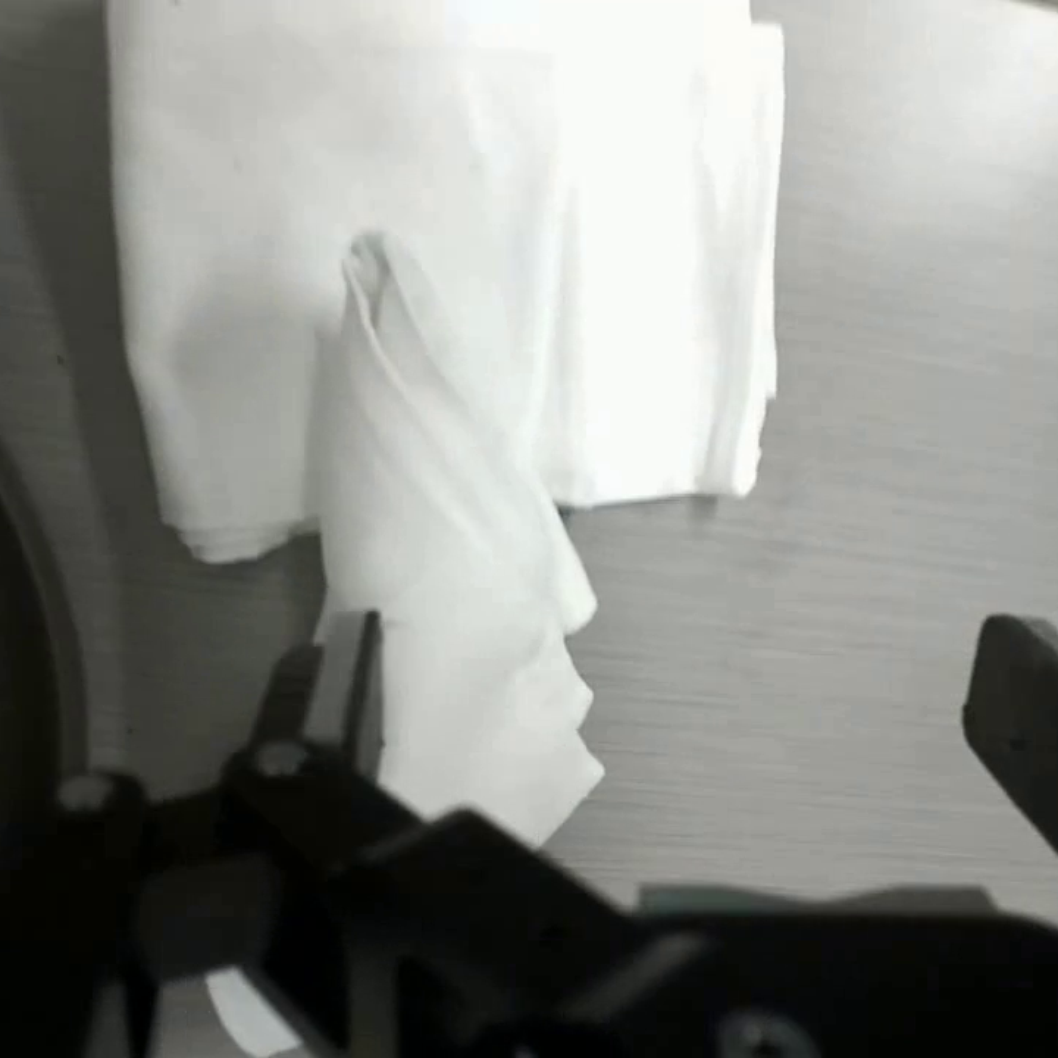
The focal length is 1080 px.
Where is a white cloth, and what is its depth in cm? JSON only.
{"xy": [544, 134], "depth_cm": 30.3}
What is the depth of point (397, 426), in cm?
26.5
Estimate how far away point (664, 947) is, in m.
0.083
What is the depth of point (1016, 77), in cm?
34.4
